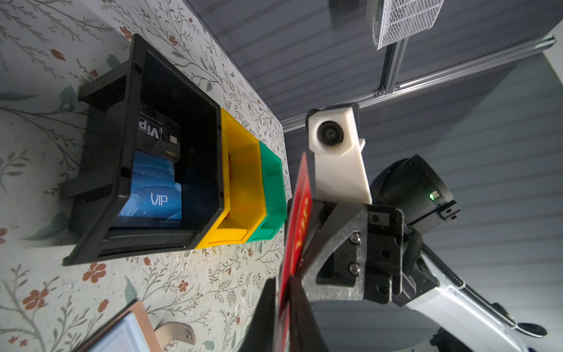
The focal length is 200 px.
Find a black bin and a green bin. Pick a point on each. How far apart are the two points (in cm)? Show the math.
Black bin: pixel (132, 100), depth ≈ 16.1 cm
Green bin: pixel (271, 188), depth ≈ 48.6 cm
Offset in the image plane ≈ 13.0 cm
Depth offset = 48.6 - 16.1 = 32.5 cm
Distance = sqrt(offset in the image plane^2 + depth offset^2) = sqrt(13.0^2 + 32.5^2) = 35.0 cm
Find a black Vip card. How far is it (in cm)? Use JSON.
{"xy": [158, 134], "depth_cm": 24.7}
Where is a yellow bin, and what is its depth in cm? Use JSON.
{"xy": [240, 188], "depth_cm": 37.4}
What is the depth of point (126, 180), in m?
0.144
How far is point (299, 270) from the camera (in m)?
0.105
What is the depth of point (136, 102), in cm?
16.3
